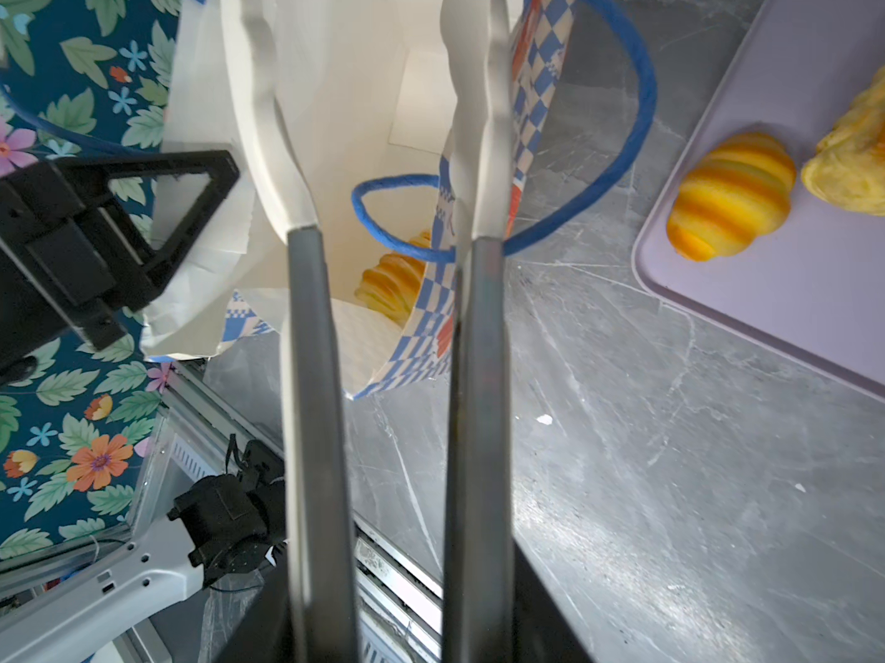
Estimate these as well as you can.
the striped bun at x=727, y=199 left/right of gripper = right
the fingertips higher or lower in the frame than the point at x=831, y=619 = higher
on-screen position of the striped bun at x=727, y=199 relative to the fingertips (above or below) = above
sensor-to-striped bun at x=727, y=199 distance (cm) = 30
